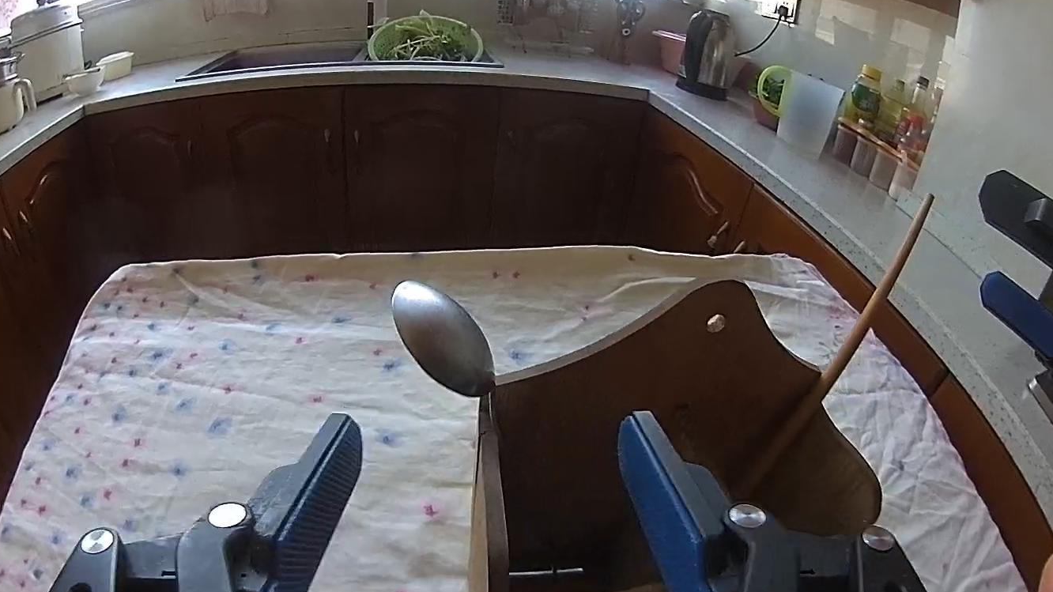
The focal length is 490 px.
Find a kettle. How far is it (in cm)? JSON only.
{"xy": [704, 73], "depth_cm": 108.4}
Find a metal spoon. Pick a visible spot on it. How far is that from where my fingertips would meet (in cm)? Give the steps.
Where the fingertips would meet: pixel (484, 421), depth ≈ 13.1 cm
Metal spoon: pixel (445, 341), depth ≈ 11.7 cm
Ahead = object depth - fingertip depth = 11.7 - 13.1 = -1.4 cm
Right of the fingertips ≈ -0.9 cm
Down from the fingertips ≈ -2.4 cm
Total distance = sqrt(ahead^2 + right^2 + down^2) = sqrt((-1.4)^2 + (-0.9)^2 + (-2.4)^2) = 2.9 cm
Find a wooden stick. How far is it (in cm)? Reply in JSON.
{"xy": [796, 423], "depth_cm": 16.5}
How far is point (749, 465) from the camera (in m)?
0.18
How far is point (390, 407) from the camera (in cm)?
31.6
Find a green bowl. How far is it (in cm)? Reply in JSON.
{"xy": [388, 37], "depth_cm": 117.5}
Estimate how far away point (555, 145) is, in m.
1.13
